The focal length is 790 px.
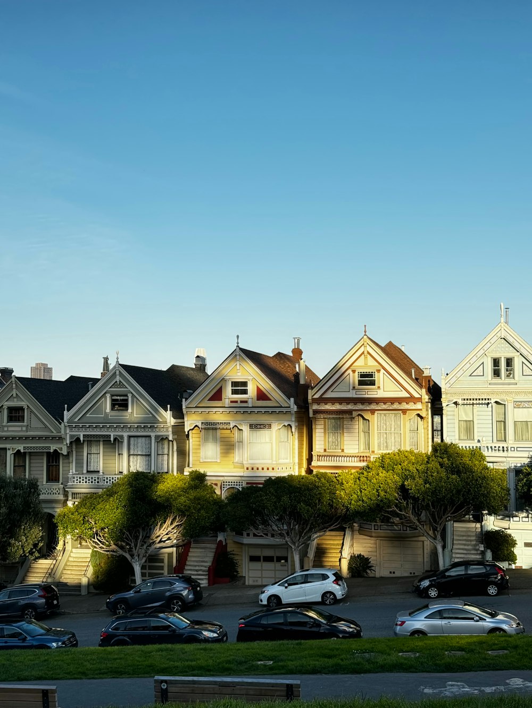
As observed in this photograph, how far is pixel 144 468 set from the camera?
1822 inches

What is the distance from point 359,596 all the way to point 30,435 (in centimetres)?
2256

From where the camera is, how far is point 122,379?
152 feet

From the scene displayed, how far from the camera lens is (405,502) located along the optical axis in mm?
38406

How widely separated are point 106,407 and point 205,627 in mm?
21347

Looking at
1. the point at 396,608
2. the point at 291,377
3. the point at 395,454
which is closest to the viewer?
the point at 396,608

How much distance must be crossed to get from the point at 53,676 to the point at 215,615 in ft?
43.8

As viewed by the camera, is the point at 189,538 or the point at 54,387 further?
the point at 54,387

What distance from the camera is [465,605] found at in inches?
1041

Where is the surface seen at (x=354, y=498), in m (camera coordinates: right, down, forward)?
(4.32, 7.12, 38.56)

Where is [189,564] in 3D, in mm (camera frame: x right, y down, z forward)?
(-4265, 11770, 43938)

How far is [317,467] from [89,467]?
13.8 metres

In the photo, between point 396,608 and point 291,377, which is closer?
point 396,608

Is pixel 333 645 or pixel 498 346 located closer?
pixel 333 645

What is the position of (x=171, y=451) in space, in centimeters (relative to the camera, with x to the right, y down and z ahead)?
(-555, 576, 4625)

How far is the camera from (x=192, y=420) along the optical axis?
45.6 m

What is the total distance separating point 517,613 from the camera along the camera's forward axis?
30.4 m

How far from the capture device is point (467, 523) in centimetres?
4250

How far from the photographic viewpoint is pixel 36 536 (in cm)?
4347

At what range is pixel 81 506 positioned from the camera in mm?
41906

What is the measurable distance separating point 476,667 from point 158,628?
1197cm

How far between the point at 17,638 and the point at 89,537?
13545 mm

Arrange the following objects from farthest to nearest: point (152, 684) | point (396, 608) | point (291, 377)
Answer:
1. point (291, 377)
2. point (396, 608)
3. point (152, 684)
